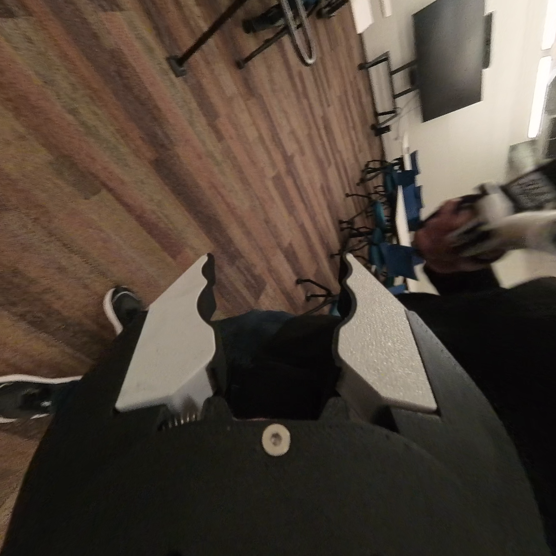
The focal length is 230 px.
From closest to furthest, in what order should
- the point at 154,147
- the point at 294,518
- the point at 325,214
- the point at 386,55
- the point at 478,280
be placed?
the point at 294,518 < the point at 478,280 < the point at 154,147 < the point at 325,214 < the point at 386,55

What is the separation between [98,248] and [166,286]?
30.6 cm

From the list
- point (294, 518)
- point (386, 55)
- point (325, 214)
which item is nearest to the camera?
point (294, 518)

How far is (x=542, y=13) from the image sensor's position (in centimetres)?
362.6

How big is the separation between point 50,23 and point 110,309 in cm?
101.9

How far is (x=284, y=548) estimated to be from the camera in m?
0.037

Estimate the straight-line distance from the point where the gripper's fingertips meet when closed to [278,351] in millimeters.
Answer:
204

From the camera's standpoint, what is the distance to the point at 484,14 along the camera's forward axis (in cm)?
359.6

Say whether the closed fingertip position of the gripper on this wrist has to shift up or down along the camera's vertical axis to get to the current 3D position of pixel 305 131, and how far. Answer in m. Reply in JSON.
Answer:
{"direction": "up", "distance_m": 1.483}

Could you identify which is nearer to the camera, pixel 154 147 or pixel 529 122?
pixel 154 147

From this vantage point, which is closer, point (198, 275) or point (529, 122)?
point (198, 275)

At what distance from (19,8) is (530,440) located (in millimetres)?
1525

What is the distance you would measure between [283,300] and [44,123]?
1553 mm

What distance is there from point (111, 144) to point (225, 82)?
37.64 inches

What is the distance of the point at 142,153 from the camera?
104.5 centimetres

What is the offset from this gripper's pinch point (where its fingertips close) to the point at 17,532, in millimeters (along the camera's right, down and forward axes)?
(-46, 60, -111)

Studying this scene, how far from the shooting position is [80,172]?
0.857 m

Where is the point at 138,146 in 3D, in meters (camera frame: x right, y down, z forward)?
(-0.617, -0.584, 1.032)

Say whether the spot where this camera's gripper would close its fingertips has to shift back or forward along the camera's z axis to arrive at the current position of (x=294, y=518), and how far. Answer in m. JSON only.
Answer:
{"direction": "back", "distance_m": 0.112}

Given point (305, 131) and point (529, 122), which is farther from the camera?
point (529, 122)

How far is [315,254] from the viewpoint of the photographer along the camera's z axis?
7.990 ft

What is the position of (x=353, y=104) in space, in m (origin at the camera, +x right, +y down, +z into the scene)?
(1.288, -2.947, 3.966)

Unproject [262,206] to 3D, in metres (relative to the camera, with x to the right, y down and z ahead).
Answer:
(-0.116, -0.537, 1.740)

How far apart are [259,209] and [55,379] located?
4.574ft

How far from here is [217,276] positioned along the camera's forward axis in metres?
1.357

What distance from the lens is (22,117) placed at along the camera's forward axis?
74.4cm

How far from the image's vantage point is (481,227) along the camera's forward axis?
25.8 cm
